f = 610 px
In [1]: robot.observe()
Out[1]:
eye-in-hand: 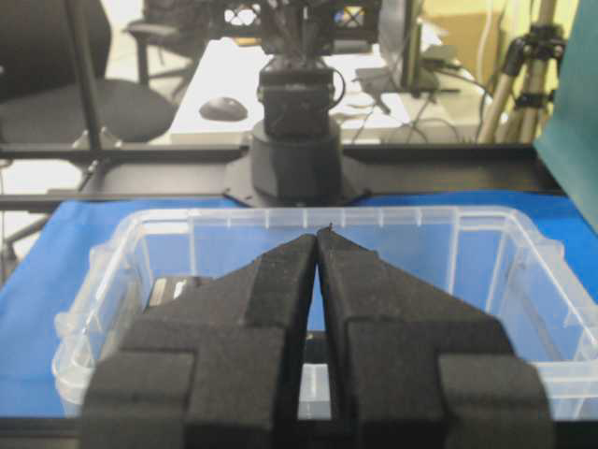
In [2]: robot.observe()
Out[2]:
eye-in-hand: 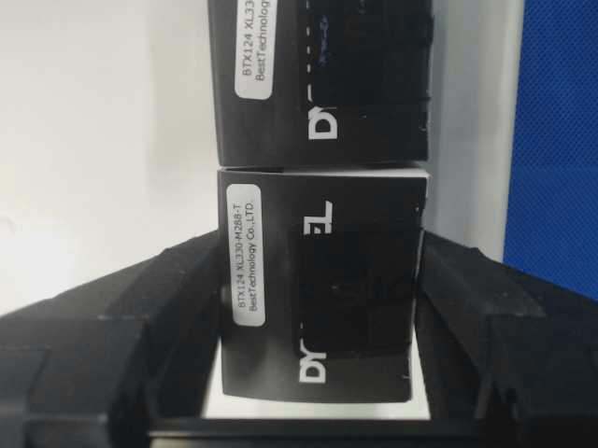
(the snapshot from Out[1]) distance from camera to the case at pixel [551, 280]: 0.39 m
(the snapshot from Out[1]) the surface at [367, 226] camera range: 0.48 m
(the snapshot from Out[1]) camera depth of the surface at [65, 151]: 0.94 m
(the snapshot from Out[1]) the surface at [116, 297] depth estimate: 0.42 m
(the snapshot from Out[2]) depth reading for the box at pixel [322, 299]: 0.14 m
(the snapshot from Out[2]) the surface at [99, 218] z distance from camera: 0.19 m
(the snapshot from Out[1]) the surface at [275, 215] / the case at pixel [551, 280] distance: 0.21 m
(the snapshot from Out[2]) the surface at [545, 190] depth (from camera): 0.20 m
